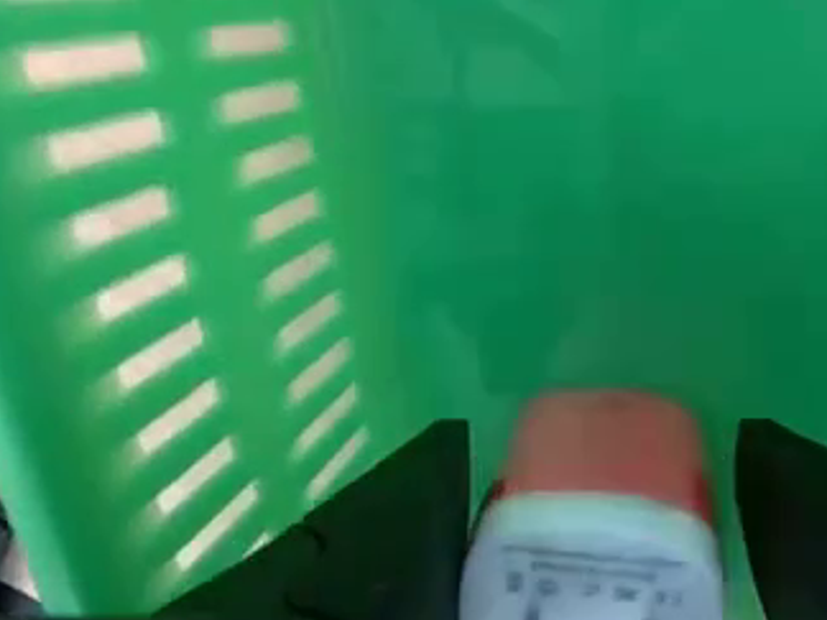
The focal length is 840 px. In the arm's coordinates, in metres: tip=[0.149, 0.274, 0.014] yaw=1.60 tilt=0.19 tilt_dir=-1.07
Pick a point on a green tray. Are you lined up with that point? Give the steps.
Green tray: pixel (384, 139)
Going straight down, the gripper lands at: (601, 457)
Error right in the image ~ -0.034 m
Error up in the image ~ 0.036 m
Image right, in the arm's axes = (cos(yaw), sin(yaw)) = (cos(1.60), sin(1.60)) = (-0.029, 1.000)
Image up, in the arm's axes = (-sin(yaw), cos(yaw)) = (-1.000, -0.029)
Move = error right * image right + error up * image up = -0.034 * (-0.029, 1.000) + 0.036 * (-1.000, -0.029) = (-0.035, -0.035) m
Target = tip + move = (0.149, 0.274) + (-0.035, -0.035) = (0.114, 0.239) m
Length of the move = sqrt((-0.035)**2 + (-0.035)**2) = 0.049 m
Lined up (within 0.02 m)? 0.049 >= 0.02, so no
